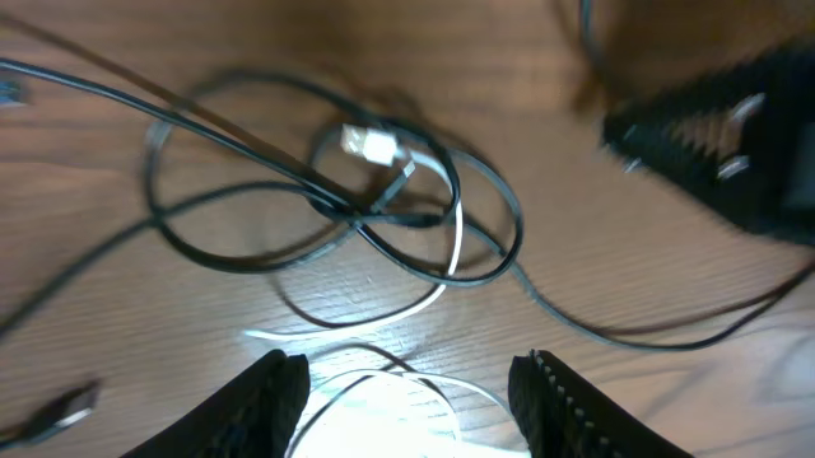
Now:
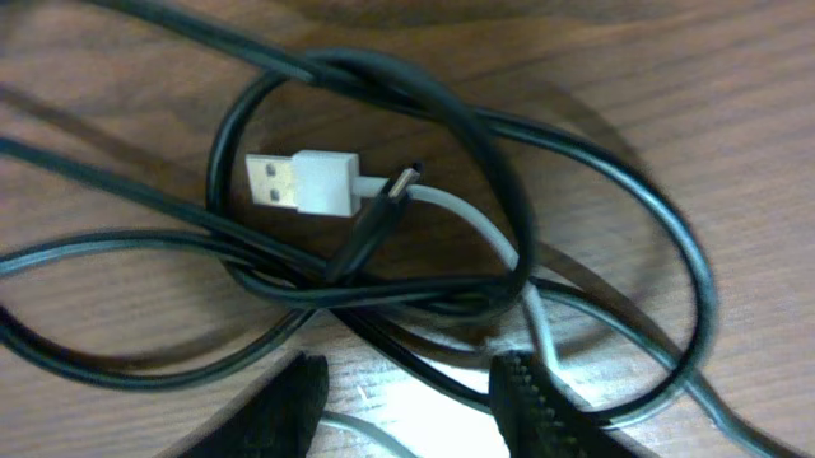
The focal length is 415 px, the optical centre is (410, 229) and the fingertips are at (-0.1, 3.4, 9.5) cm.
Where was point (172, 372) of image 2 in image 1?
[275, 262]
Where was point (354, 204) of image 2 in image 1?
[392, 160]
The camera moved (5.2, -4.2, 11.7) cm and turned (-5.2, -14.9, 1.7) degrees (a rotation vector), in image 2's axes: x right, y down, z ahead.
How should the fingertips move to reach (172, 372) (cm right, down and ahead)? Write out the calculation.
Same point in image 1: (275, 262)
Lens distortion: small
Corrected for the turn = (275, 262) rotated by (5.2, 14.9, -1.7) degrees = (388, 226)
Parallax in x = 388 - 172 = 216 px
Pixels from centre = 388 - 410 = -22 px
Depth = (focal length * move right - pixels from centre * move ahead) / parallax = (415 * 5.2 - (-22) * 11.7) / 216 = (2158 - (-257.4)) / 216 = 2415.4 / 216 = 11.2 cm
Right of the camera = (x - centre x) * depth / focal length = (172 - 410) * 11.2 / 415 = -6.4 cm
Down from the camera = (y - centre y) * depth / focal length = (372 - 229) * 11.2 / 415 = 3.9 cm
Offset = (right, down, depth) - fingertips = (-6.4, 3.9, 11.2) - (-0.1, 3.4, 9.5) = (-6.3, 0.5, 1.7) cm
Between the fingers? no
